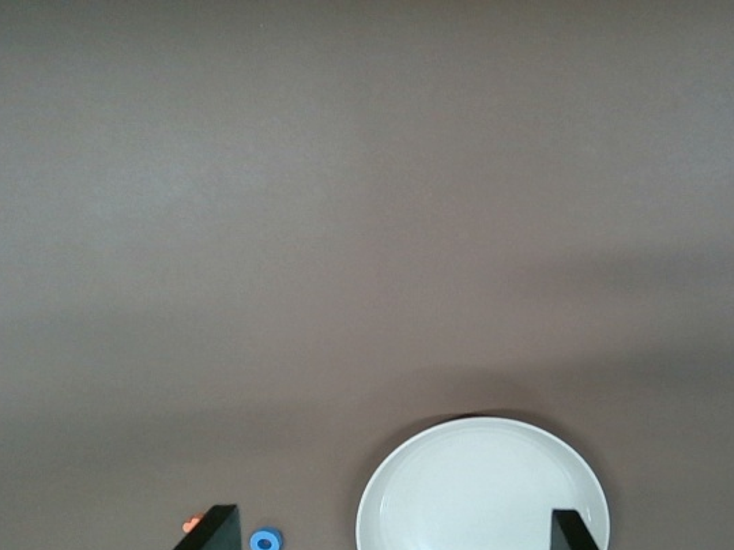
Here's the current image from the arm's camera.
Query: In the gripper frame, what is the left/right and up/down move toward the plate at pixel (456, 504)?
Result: right: 31 millimetres / down: 113 millimetres
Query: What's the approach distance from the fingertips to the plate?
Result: 251 millimetres
